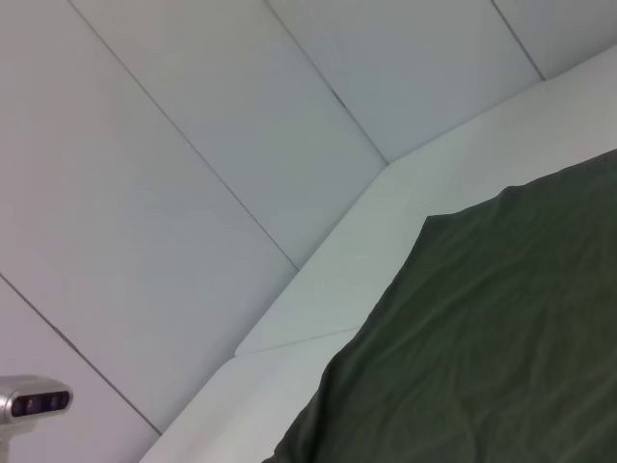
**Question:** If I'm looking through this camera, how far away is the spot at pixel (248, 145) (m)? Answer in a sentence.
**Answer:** The spot at pixel (248, 145) is at a depth of 1.075 metres.

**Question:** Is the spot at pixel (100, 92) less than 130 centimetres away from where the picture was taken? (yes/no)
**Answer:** yes

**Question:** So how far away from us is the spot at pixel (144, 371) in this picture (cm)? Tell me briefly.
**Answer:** The depth of the spot at pixel (144, 371) is 90.2 centimetres.

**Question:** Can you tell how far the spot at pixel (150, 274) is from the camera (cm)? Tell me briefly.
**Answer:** The spot at pixel (150, 274) sits 93.1 centimetres from the camera.

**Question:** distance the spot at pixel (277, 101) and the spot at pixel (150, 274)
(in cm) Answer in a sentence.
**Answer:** The segment joining the spot at pixel (277, 101) and the spot at pixel (150, 274) has a length of 42.0 centimetres.

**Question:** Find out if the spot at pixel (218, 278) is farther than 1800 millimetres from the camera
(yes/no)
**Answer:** no

